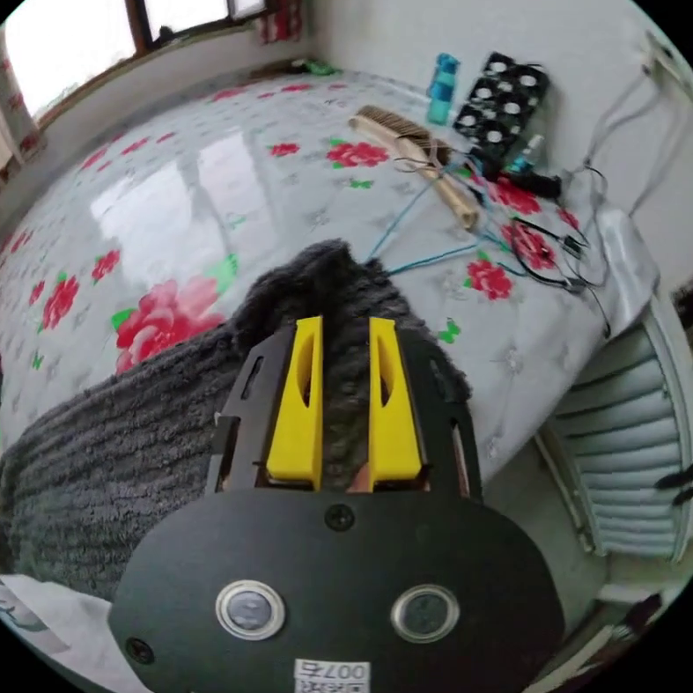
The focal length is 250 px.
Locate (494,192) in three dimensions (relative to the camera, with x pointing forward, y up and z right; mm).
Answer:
(501, 389, 394)

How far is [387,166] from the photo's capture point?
1.650 ft

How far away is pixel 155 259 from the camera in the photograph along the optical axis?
1.219 feet

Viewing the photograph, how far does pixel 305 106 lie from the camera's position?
66.5cm

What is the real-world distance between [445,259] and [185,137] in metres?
0.985

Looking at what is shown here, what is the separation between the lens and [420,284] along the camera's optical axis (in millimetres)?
377

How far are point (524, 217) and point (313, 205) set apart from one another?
524 millimetres

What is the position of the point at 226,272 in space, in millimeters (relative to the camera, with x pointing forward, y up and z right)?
(368, 121, -199)

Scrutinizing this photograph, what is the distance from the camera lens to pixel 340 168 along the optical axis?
1.603 feet

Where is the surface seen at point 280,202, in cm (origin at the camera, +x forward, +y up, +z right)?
(43.5, 29.0, -13.2)

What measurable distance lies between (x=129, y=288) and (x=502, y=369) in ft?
2.152

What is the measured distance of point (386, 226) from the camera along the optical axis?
16.56 inches

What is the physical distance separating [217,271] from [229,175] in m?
0.314

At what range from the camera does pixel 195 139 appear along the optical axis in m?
0.564

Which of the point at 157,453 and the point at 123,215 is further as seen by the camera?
the point at 123,215

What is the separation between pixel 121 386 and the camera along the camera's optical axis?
0.260 metres

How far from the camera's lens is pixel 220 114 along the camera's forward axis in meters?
0.657

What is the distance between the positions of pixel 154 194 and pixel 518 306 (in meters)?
0.875

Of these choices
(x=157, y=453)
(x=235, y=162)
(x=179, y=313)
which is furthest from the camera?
(x=235, y=162)

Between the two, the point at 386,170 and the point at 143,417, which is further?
the point at 386,170

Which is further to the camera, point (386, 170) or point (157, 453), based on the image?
point (386, 170)

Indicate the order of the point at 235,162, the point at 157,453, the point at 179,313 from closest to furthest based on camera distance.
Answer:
the point at 157,453 < the point at 179,313 < the point at 235,162

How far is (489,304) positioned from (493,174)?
1.415 ft
